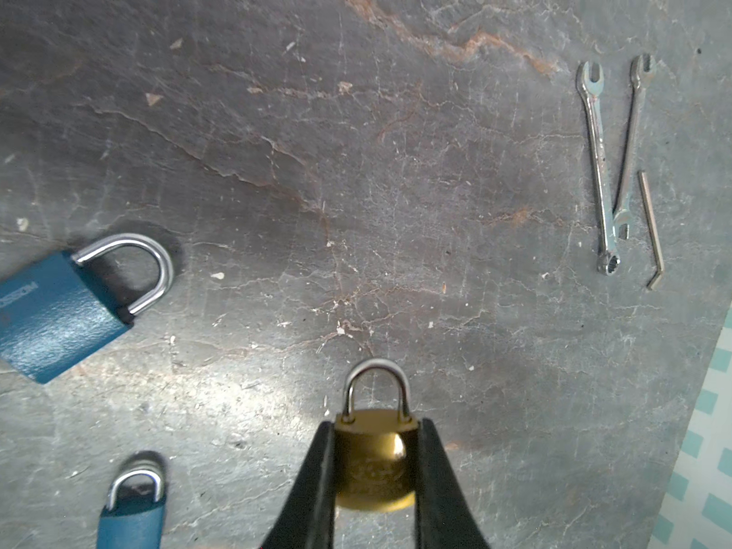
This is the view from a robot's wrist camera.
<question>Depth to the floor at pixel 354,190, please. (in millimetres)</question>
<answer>173 millimetres</answer>
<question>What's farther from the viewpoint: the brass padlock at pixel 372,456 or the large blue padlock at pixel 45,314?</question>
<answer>The large blue padlock</answer>
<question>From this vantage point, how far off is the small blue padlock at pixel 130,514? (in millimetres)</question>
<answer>144 millimetres</answer>
